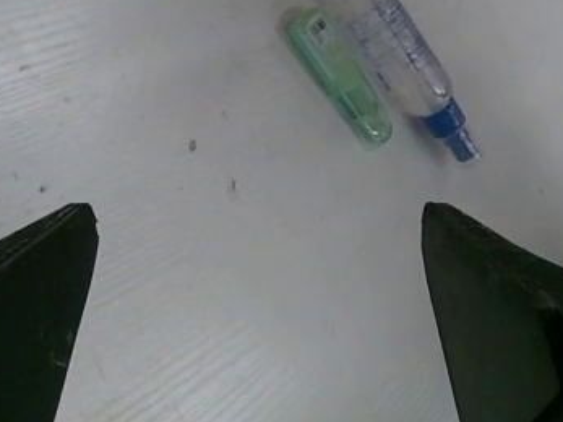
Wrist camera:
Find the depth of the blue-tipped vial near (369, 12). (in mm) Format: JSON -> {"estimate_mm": 350}
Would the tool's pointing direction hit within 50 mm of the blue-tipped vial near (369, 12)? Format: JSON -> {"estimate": false}
